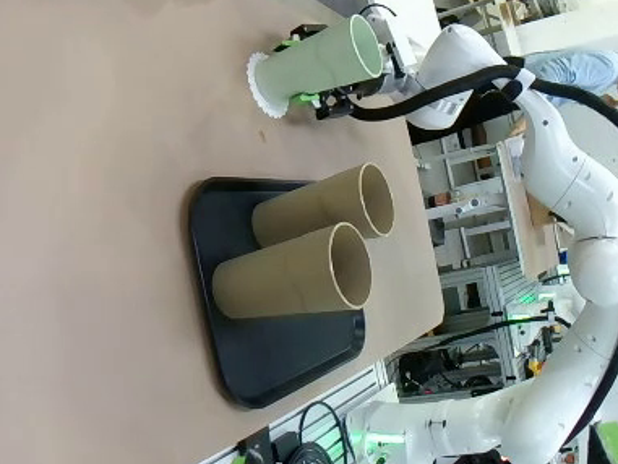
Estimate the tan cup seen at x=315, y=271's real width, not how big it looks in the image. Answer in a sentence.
For the tan cup seen at x=315, y=271, the width is 7 cm.

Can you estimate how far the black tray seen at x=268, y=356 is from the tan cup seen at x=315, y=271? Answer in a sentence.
The Euclidean distance from the tan cup seen at x=315, y=271 to the black tray seen at x=268, y=356 measures 18 cm.

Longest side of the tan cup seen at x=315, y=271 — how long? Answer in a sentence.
In real life, the tan cup seen at x=315, y=271 is about 17 cm long.

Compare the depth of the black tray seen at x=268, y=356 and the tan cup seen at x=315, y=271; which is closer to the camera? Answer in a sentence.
Checking the black tray seen at x=268, y=356 against the tan cup seen at x=315, y=271, the one with less depth is the tan cup.

